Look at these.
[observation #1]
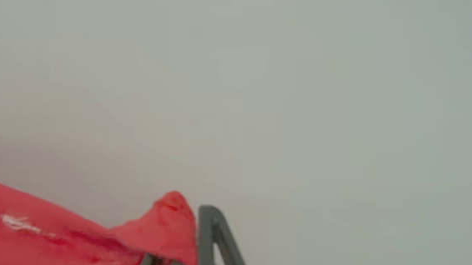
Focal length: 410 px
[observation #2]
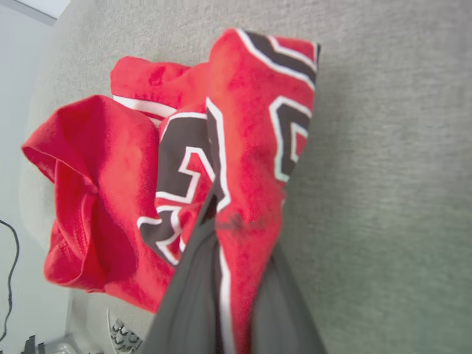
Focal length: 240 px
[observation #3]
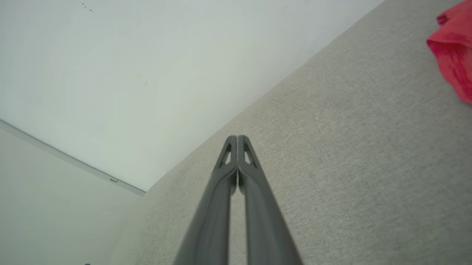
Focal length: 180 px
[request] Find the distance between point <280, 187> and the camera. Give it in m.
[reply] about 0.228 m
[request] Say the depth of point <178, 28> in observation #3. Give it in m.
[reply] about 0.536 m
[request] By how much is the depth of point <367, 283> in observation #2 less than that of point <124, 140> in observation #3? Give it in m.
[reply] 0.717 m
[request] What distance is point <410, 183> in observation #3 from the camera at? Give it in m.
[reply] about 0.140 m
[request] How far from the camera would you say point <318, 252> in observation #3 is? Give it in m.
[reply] about 0.160 m
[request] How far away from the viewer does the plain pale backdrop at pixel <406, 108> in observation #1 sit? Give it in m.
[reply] about 0.225 m
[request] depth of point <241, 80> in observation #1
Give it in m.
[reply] about 0.232 m
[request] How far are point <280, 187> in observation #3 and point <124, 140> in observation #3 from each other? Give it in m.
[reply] about 0.827 m
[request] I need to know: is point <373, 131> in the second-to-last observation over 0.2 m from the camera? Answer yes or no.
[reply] no
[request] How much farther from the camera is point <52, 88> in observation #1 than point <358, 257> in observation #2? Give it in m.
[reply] 0.140 m
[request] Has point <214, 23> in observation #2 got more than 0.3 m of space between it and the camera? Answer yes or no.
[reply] no
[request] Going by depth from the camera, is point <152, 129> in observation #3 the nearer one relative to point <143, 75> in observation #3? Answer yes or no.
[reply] no
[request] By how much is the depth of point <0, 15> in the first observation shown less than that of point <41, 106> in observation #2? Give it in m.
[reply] 0.134 m
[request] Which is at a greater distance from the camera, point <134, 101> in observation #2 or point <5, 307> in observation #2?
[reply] point <5, 307> in observation #2
